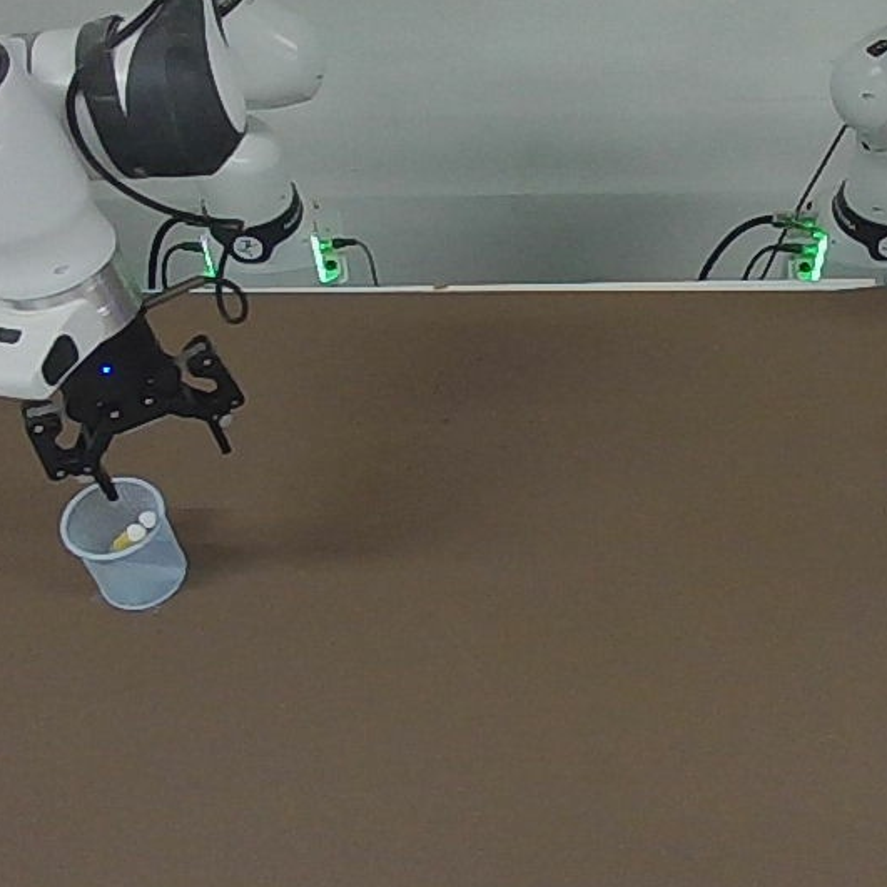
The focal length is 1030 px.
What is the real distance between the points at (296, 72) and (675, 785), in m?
0.84
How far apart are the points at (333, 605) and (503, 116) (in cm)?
109.3
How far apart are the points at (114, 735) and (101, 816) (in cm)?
7.0
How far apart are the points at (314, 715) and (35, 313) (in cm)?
43.5
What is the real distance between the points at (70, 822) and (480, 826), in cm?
34.5
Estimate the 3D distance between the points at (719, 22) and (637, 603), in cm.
110.1
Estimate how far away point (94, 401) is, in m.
0.72
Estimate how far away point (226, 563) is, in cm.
101.5
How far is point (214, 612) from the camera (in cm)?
98.2
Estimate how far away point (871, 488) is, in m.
1.08
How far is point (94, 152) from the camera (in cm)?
65.0
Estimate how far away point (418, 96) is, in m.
1.74
